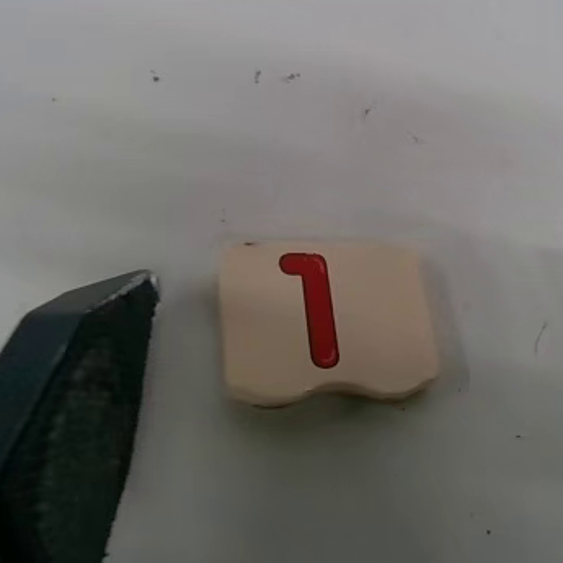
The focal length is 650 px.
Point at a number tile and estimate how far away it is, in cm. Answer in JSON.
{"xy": [322, 315], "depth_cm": 11.3}
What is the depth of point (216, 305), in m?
0.113
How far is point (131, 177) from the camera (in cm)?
12.4
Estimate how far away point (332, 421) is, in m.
0.106
